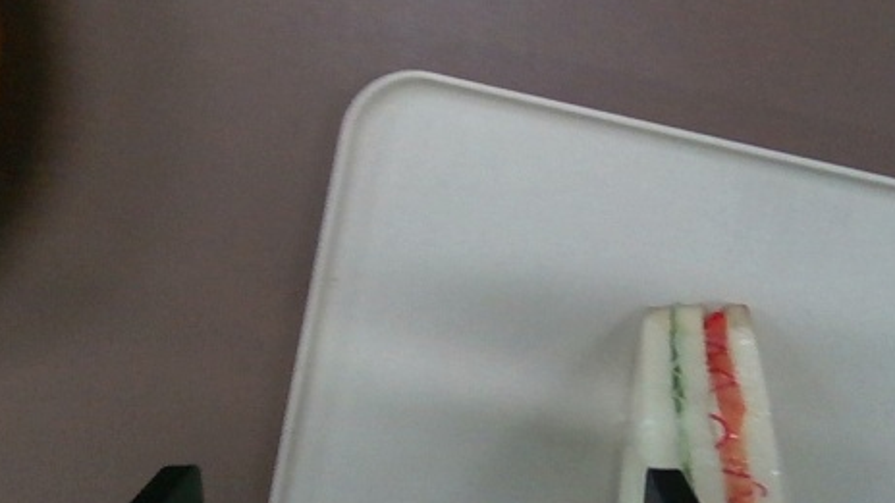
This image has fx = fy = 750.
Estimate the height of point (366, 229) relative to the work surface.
0.0 cm.
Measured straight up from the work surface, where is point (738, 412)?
4.4 cm.
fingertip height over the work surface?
19.1 cm.
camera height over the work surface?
34.5 cm.
